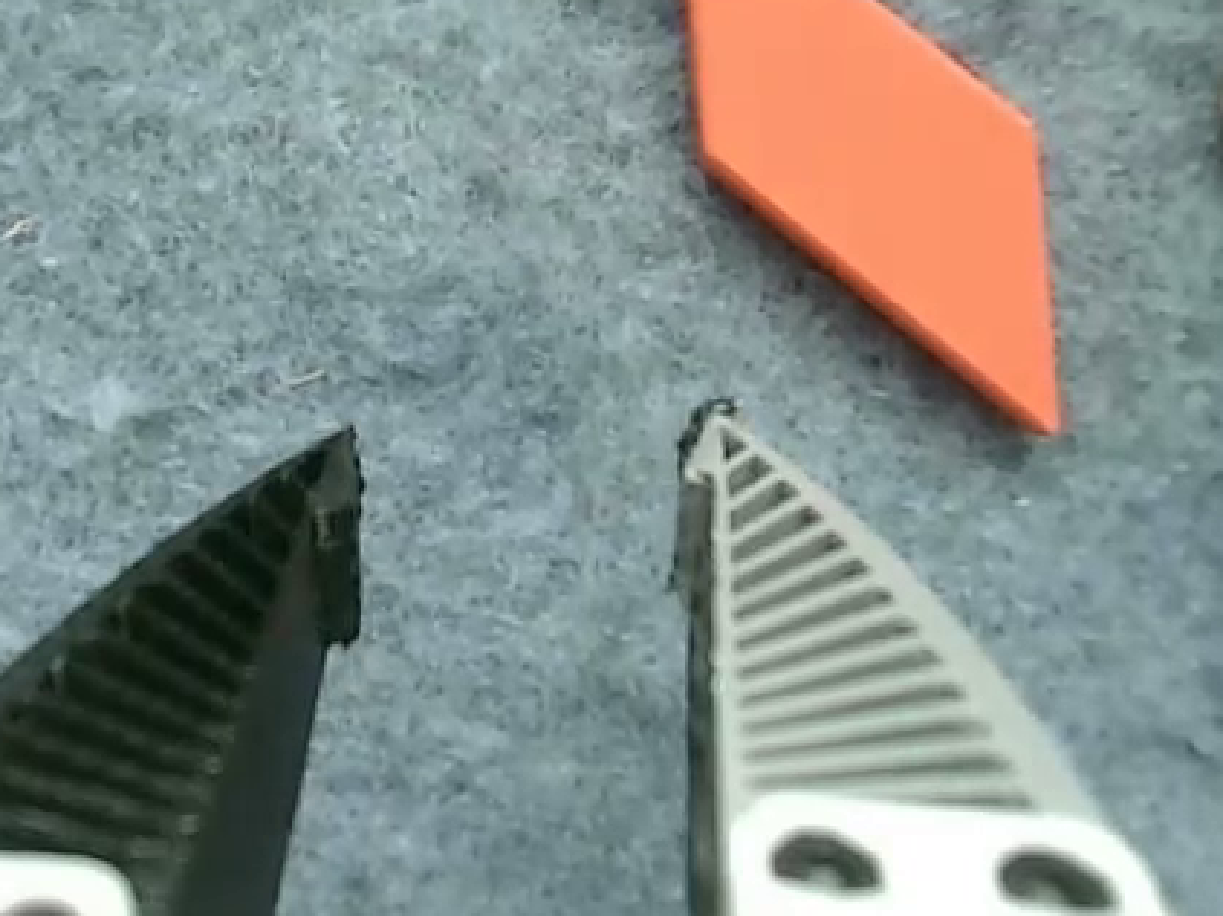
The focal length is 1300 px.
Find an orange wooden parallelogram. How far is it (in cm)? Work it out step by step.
Location: (865, 140)
Endpoints: (793, 238), (943, 51)
Apparent span = sqrt((943 - 793)^2 + (238 - 51)^2) = 240 px
Physical span: about 2.6 cm
Distance = focal length * physical span / apparent span = 1300 * 2.6 / 240 = 14.1 cm
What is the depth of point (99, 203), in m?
0.161
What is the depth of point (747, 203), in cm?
15.2
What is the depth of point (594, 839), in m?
0.150
